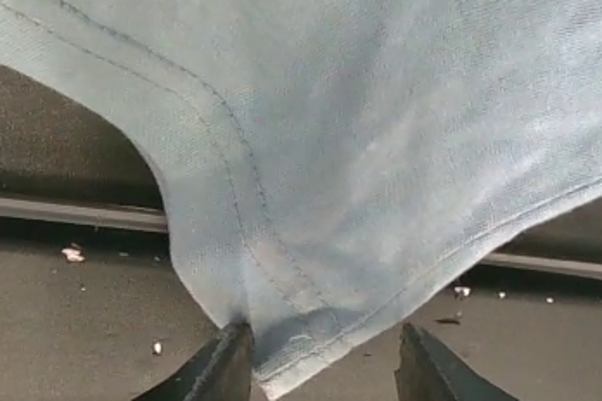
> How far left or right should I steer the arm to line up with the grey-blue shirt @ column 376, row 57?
0.4 in to the right.
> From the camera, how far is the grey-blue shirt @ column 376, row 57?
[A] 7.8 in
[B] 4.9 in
[B] 4.9 in
